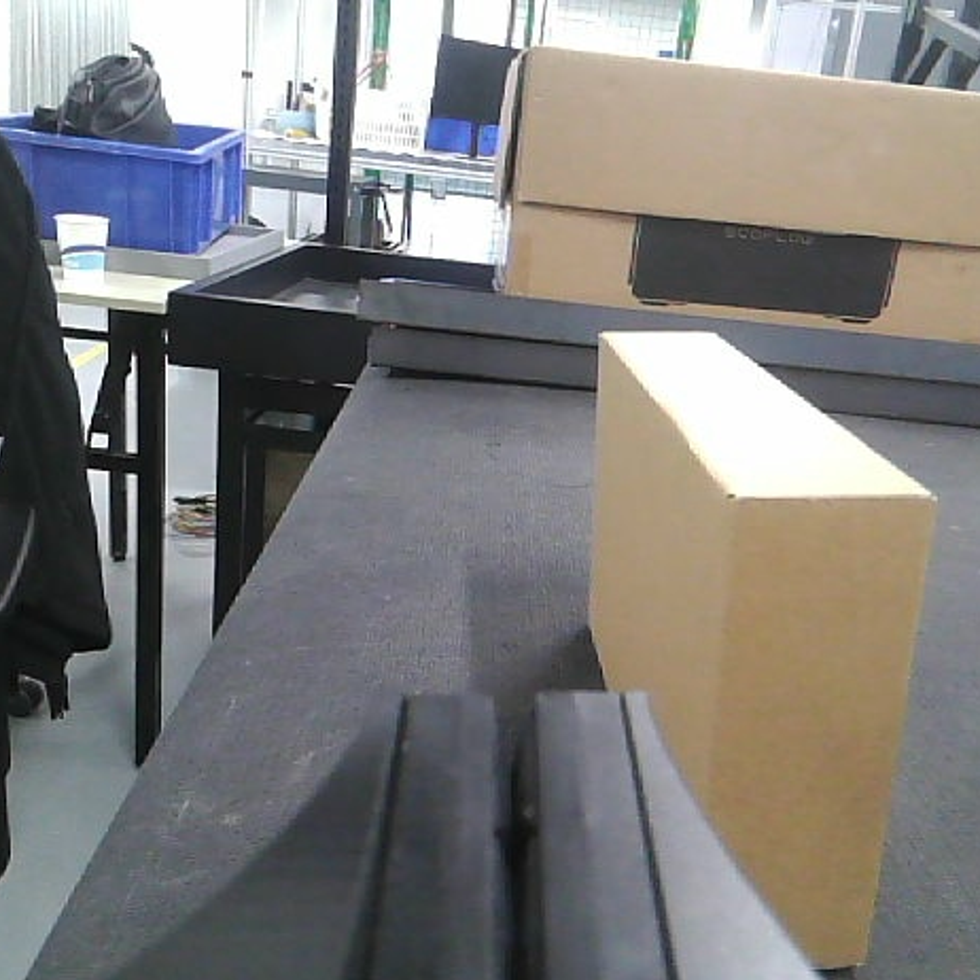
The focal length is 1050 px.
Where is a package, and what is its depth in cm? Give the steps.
Pixel: (768, 196)
Endpoints: (752, 317), (778, 73)
Apparent size = sqrt((778 - 752)**2 + (317 - 73)**2) = 245 px
Actual size ~ 21.4 cm
Distance = focal length * actual size / apparent size = 1050 * 21.4 / 245 = 91.7 cm
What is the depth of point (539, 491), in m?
0.71
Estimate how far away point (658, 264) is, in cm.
97.1
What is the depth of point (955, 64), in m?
1.71
